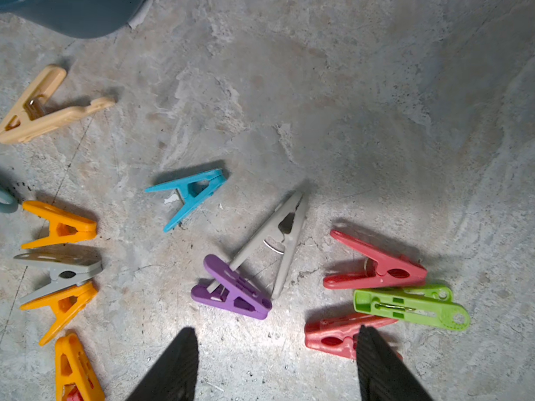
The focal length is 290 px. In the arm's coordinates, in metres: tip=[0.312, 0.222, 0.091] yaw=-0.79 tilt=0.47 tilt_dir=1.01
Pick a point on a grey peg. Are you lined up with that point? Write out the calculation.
Grey peg: at (276, 235)
Where the gripper would land: (284, 271)
Offset right in the picture ≈ -0.005 m
Offset up in the picture ≈ 0.019 m
Picture right, in the arm's axes = (cos(yaw), sin(yaw)) = (cos(-0.79), sin(-0.79)) = (0.704, -0.710)
Picture up, in the arm's axes = (-sin(yaw), cos(yaw)) = (0.710, 0.704)
Move = offset right × picture right + offset up × picture up = -0.005 × (0.704, -0.710) + 0.019 × (0.710, 0.704) = (0.010, 0.017) m
Goal = tip + move = (0.312, 0.222) + (0.010, 0.017) = (0.322, 0.239) m
Length of the move = √(0.010² + 0.017²) = 0.01972 m
Lined up (within 0.02 m)? 0.01972 < 0.02, so yes
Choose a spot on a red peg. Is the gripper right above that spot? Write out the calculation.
Red peg: at (334, 332)
Where the gripper would land: (284, 271)
Offset right in the picture ≈ 0.028 m
Offset up in the picture ≈ -0.032 m
Picture right, in the arm's axes = (cos(yaw), sin(yaw)) = (cos(-0.79), sin(-0.79)) = (0.704, -0.710)
Picture up, in the arm's axes = (-sin(yaw), cos(yaw)) = (0.710, 0.704)
Move = offset right × picture right + offset up × picture up = 0.028 × (0.704, -0.710) + (-0.032) × (0.710, 0.704) = (-0.003, -0.042) m
Goal = tip + move = (0.312, 0.222) + (-0.003, -0.042) = (0.309, 0.180) m
Length of the move = √((-0.003)² + (-0.042)²) = 0.042 m
Lined up (within 0.02 m)? 0.042 ≥ 0.02, so no
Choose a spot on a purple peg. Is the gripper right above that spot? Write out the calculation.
Purple peg: at (233, 292)
Where the gripper would land: (284, 271)
Offset right in the picture ≈ -0.030 m
Offset up in the picture ≈ -0.013 m
Picture right, in the arm's axes = (cos(yaw), sin(yaw)) = (cos(-0.79), sin(-0.79)) = (0.704, -0.710)
Picture up, in the arm's axes = (-sin(yaw), cos(yaw)) = (0.710, 0.704)
Move = offset right × picture right + offset up × picture up = -0.030 × (0.704, -0.710) + (-0.013) × (0.710, 0.704) = (-0.030, 0.012) m
Goal = tip + move = (0.312, 0.222) + (-0.030, 0.012) = (0.282, 0.234) m
Length of the move = √((-0.030)² + 0.012²) = 0.032 m
Lined up (within 0.02 m)? 0.032 ≥ 0.02, so no
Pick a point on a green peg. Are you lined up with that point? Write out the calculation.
Green peg: at (411, 305)
Where the gripper would land: (284, 271)
Offset right in the picture ≈ 0.068 m
Offset up in the picture ≈ -0.012 m
Picture right, in the arm's axes = (cos(yaw), sin(yaw)) = (cos(-0.79), sin(-0.79)) = (0.704, -0.710)
Picture up, in the arm's axes = (-sin(yaw), cos(yaw)) = (0.710, 0.704)
Move = offset right × picture right + offset up × picture up = 0.068 × (0.704, -0.710) + (-0.012) × (0.710, 0.704) = (0.039, -0.057) m
Goal = tip + move = (0.312, 0.222) + (0.039, -0.057) = (0.351, 0.165) m
Length of the move = √(0.039² + (-0.057)²) = 0.069 m
Lined up (within 0.02 m)? 0.069 ≥ 0.02, so no
